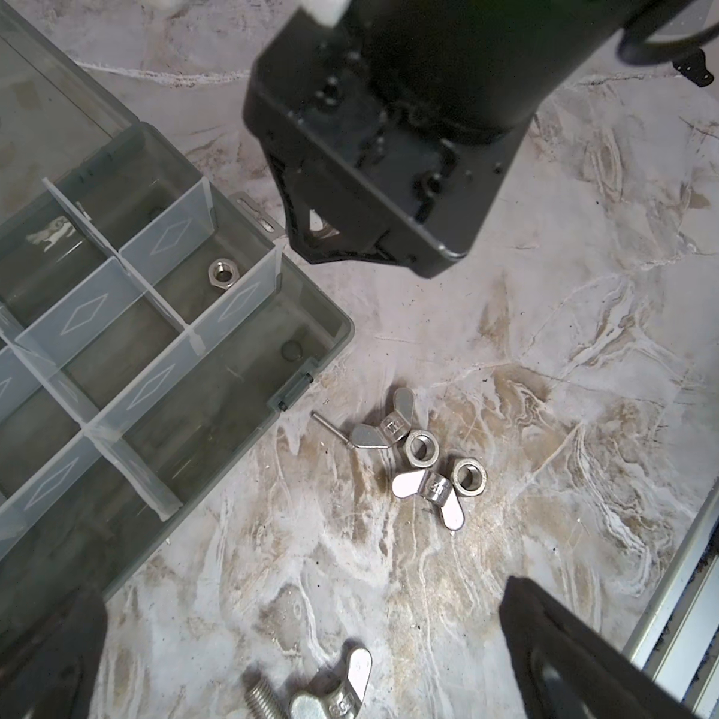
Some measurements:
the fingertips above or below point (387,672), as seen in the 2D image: above
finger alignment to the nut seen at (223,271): left 0.059 meters, up 0.017 meters
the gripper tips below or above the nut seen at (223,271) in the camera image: below
